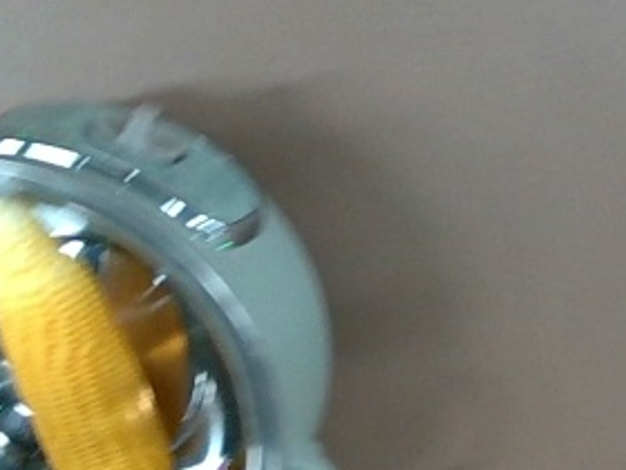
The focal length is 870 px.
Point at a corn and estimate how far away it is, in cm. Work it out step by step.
Position in the image: (68, 377)
Edges: (19, 393), (131, 343)
Size in pixels = sqrt((131 - 19)^2 + (393 - 343)^2) = 123 px
Real size: about 4.5 cm
Distance from the camera = focal length * real size / size in pixels = 870 * 4.5 / 123 = 31.8 cm
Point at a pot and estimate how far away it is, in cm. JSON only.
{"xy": [282, 309], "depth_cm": 36.3}
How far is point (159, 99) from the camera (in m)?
0.437
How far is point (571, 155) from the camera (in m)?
0.440
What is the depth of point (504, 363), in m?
0.465
